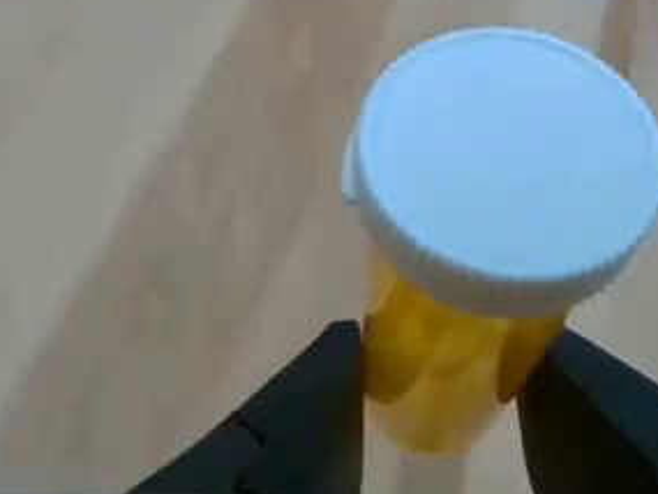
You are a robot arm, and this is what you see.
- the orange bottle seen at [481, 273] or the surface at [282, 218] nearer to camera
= orange bottle seen at [481, 273]
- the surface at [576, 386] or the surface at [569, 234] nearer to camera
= surface at [569, 234]
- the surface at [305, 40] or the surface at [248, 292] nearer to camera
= surface at [248, 292]
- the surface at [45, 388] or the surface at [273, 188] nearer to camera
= surface at [45, 388]
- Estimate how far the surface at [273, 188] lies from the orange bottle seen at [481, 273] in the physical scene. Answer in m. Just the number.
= 0.160
